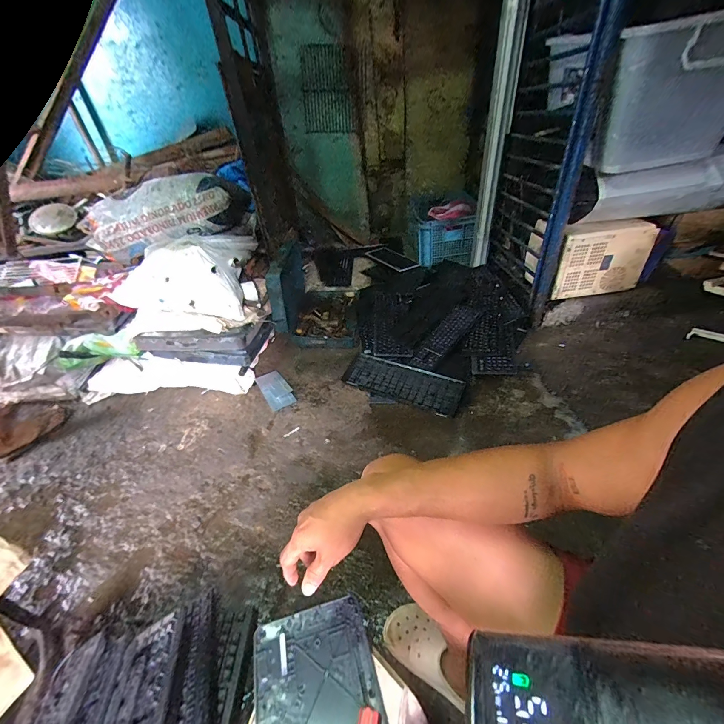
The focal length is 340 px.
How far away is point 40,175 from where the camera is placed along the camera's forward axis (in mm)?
1809

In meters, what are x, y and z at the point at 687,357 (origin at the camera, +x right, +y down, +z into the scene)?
(1.173, -0.018, 1.215)

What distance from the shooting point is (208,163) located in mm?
1896

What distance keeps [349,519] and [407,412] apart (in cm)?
79.9

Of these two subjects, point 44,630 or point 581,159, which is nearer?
point 44,630

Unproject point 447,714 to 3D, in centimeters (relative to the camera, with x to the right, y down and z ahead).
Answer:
(14.5, 60.0, 57.4)

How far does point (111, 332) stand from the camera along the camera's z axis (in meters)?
1.228

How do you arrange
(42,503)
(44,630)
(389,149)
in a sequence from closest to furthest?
(44,630)
(42,503)
(389,149)

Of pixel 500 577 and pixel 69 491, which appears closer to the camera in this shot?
pixel 500 577

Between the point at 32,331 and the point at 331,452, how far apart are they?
1209mm

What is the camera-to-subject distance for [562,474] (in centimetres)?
35.2

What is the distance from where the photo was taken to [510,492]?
38.3 centimetres

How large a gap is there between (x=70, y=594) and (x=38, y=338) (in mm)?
936

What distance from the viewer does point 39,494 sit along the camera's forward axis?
41.05 inches

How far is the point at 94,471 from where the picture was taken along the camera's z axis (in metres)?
1.096

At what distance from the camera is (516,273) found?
1598mm

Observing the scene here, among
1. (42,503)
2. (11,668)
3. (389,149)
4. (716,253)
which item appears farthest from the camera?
(389,149)

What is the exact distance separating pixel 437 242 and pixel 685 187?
3.333 feet

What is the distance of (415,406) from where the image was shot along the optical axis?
1173mm

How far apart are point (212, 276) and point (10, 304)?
0.749m

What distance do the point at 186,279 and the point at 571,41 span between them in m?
1.334

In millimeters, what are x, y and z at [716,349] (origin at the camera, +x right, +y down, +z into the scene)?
(1293, -47, 1230)

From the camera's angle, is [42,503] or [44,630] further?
[42,503]
